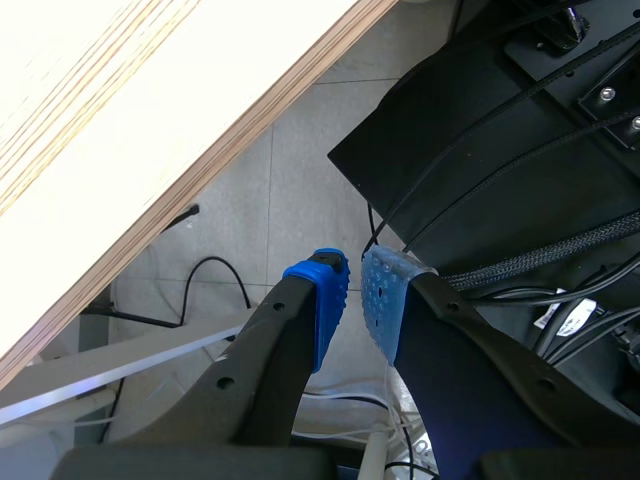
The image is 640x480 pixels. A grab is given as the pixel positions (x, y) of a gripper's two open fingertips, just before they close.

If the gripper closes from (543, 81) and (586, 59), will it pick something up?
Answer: No

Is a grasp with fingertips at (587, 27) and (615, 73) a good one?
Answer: No

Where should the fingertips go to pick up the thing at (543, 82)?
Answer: [[553, 54], [575, 87]]

